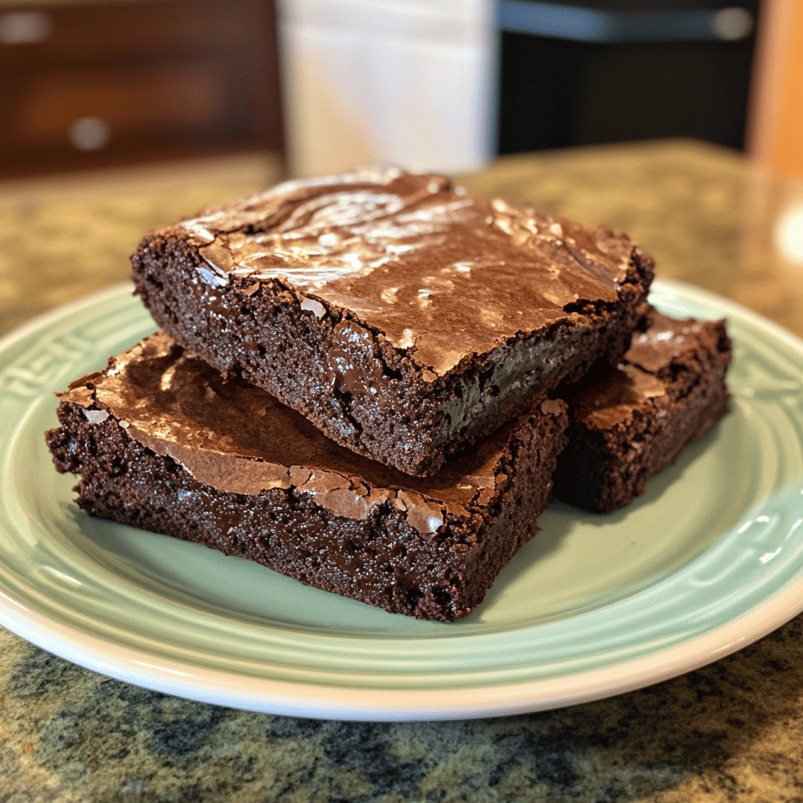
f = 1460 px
[request] Give the true size of the fudgy brownie seen at <299, 486> along its longest axis. A rough figure will do.
[reply] 3 inches.
[request] Estimate the camera's range to the fudgy brownie seen at <299, 486>. A rough figure will do.
[reply] 9 inches.
